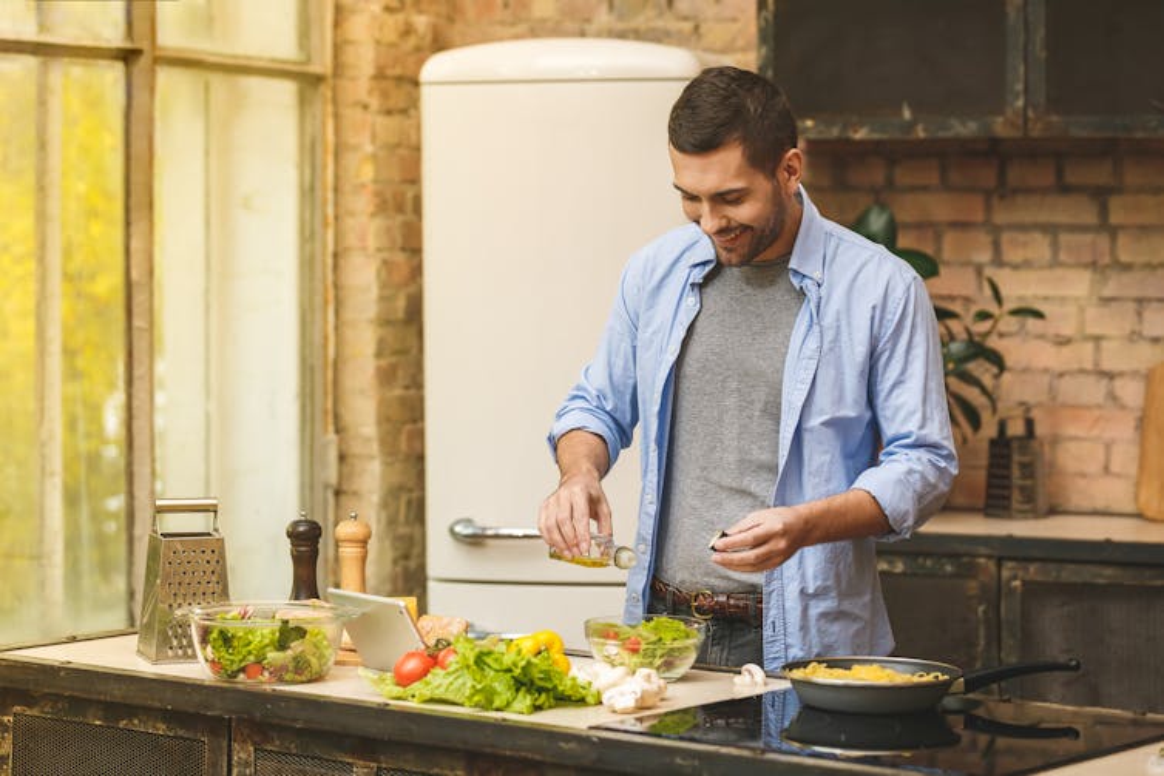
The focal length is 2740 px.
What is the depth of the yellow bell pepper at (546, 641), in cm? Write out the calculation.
Endpoints: (531, 638), (563, 643)
Physical span: about 4.7 cm
Span in the image = sqrt((563 - 531)^2 + (643 - 638)^2) = 32 px
Distance = focal length * physical span / span in the image = 2740 * 4.7 / 32 = 402.4 cm
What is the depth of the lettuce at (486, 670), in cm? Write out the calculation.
Endpoints: (372, 679), (600, 702)
Physical span: about 30.9 cm
Span in the image = sqrt((600 - 372)^2 + (702 - 679)^2) = 229 px
Distance = focal length * physical span / span in the image = 2740 * 30.9 / 229 = 369.7 cm
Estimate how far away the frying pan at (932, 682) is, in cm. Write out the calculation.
Endpoints: (782, 671), (1078, 671)
Physical span: about 38.8 cm
Span in the image = 1078 - 782 = 296 px
Distance = focal length * physical span / span in the image = 2740 * 38.8 / 296 = 359.2 cm
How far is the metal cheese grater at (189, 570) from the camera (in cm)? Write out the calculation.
Endpoints: (194, 498), (175, 663)
Physical span: about 26.5 cm
Span in the image = sqrt((194 - 175)^2 + (663 - 498)^2) = 166 px
Distance = focal length * physical span / span in the image = 2740 * 26.5 / 166 = 437.4 cm
